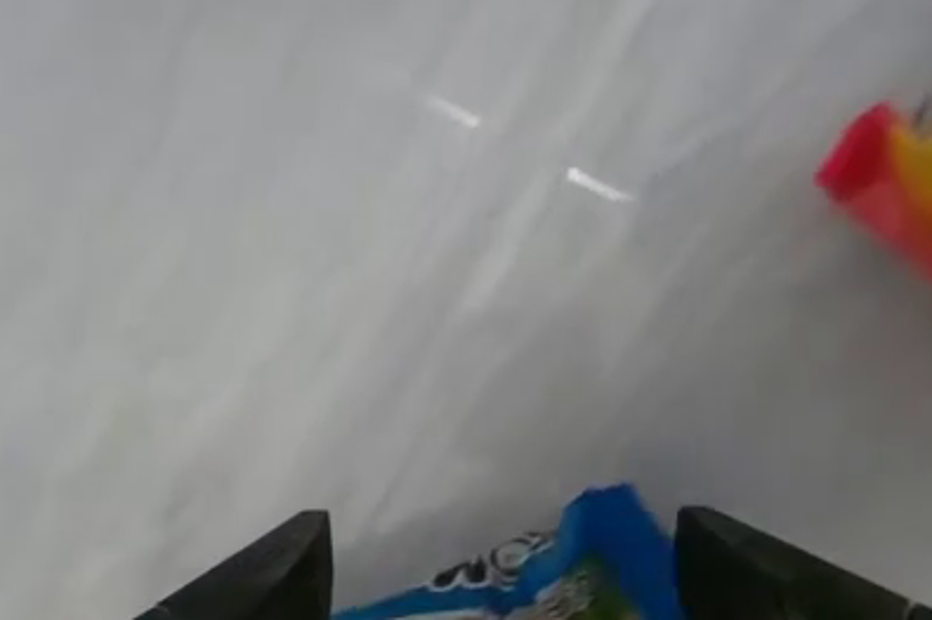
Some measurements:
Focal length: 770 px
How far from the tips of my gripper is the packet at <595, 538>?
A) 0.130 m
B) 0.069 m
C) 0.019 m
D) 0.036 m
Answer:
C)
